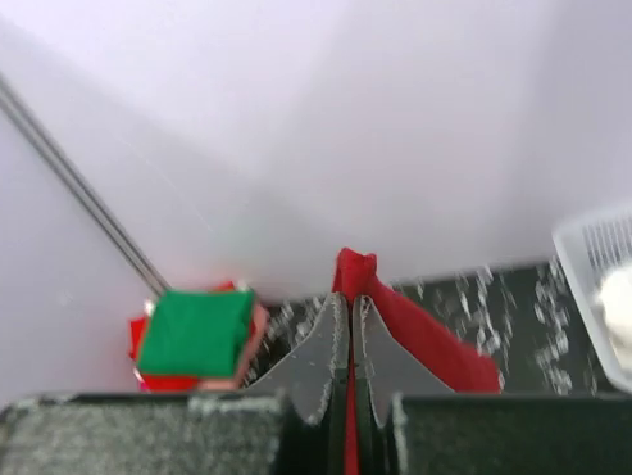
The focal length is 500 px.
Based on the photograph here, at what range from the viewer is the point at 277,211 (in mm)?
1019

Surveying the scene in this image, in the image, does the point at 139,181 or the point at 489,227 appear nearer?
the point at 489,227

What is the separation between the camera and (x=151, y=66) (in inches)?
34.72

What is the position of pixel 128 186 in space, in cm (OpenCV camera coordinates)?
(-39.0, -10.6, 108.4)

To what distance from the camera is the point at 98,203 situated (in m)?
1.12

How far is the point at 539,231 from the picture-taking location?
0.89 m

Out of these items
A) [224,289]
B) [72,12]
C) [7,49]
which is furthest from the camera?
[224,289]

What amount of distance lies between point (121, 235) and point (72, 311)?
200 mm

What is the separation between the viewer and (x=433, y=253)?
985 mm

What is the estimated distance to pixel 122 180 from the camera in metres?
1.07

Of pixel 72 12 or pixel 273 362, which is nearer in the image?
pixel 72 12

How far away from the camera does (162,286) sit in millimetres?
1256

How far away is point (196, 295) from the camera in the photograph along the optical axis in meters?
1.11

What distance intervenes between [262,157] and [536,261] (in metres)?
0.56

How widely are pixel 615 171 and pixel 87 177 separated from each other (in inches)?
40.10

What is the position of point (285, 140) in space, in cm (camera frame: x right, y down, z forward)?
(-5.4, -17.3, 90.7)

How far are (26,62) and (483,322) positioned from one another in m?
0.95

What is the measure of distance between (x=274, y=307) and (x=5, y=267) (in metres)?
0.54

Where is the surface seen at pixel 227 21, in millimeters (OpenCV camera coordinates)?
(-137, -337, 794)

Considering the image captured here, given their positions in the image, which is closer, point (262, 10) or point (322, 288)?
point (262, 10)

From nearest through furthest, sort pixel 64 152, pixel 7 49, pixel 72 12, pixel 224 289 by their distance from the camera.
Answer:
pixel 72 12 → pixel 7 49 → pixel 64 152 → pixel 224 289

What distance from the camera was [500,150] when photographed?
809 millimetres

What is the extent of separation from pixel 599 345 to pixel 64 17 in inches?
38.05
